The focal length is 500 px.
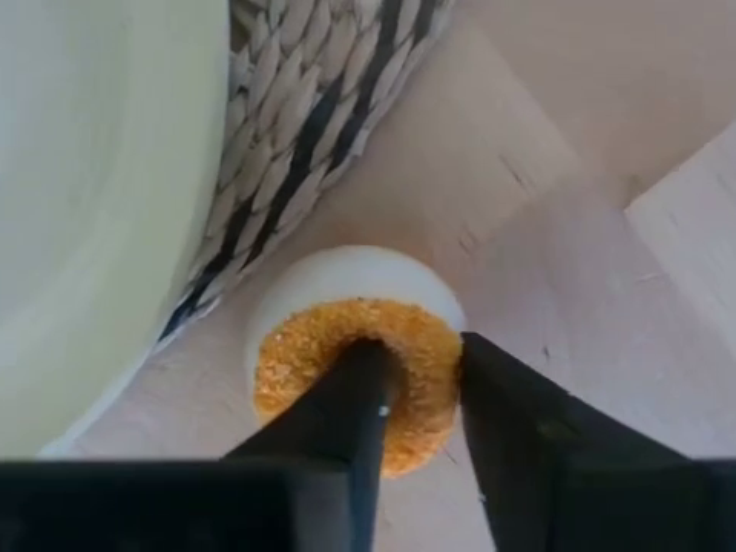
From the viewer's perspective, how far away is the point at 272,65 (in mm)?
103

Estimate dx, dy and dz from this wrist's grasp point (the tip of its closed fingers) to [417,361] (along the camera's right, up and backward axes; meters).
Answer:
(-0.005, 0.002, 0.011)

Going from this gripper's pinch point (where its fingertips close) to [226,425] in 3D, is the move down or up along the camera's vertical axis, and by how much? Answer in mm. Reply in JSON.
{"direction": "down", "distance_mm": 22}

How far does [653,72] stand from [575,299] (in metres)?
0.053

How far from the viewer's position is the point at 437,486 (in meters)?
0.139

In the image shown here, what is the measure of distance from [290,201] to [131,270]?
36 millimetres

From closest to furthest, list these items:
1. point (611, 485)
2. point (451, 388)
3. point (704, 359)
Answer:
point (611, 485)
point (451, 388)
point (704, 359)

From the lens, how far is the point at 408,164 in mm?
111

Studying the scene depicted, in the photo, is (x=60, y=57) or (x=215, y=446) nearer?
(x=60, y=57)

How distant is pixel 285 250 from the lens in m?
0.117

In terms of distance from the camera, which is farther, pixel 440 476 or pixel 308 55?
pixel 440 476

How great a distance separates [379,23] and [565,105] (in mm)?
43

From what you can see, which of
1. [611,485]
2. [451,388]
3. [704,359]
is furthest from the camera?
[704,359]

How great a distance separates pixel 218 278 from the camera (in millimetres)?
113

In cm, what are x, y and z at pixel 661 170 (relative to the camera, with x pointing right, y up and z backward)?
(6.6, 2.4, -10.9)

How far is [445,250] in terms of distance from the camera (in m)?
0.117

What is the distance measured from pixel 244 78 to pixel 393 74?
3.1cm

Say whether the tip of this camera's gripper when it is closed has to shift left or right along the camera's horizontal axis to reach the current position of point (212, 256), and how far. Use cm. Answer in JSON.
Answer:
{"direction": "left", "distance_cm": 4.9}

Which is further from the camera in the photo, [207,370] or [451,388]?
[207,370]

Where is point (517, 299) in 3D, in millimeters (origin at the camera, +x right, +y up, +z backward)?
(37, -6, -120)

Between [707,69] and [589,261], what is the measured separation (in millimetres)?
47

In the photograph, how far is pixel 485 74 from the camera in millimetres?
105

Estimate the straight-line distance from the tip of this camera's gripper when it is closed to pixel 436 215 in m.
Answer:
0.033

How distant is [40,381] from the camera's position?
11.2 cm

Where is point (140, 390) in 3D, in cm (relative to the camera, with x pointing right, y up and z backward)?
(-6.0, -3.0, -13.4)

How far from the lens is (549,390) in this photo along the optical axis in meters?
0.074

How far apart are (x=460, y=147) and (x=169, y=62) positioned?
6.3 cm
